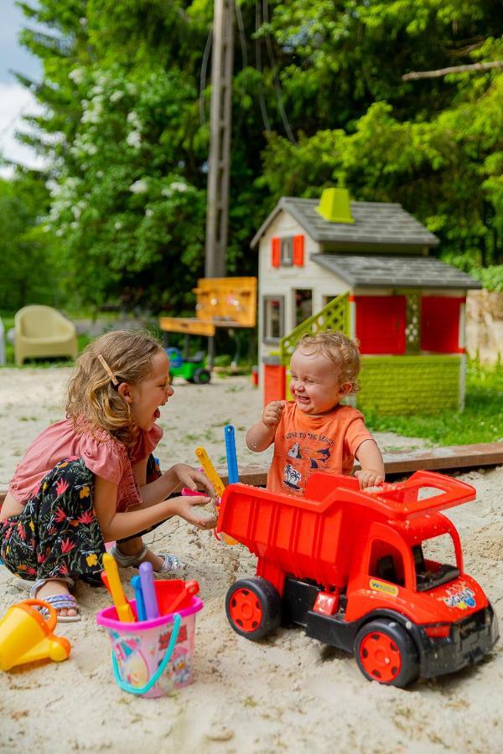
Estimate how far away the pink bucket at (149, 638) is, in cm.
175.9
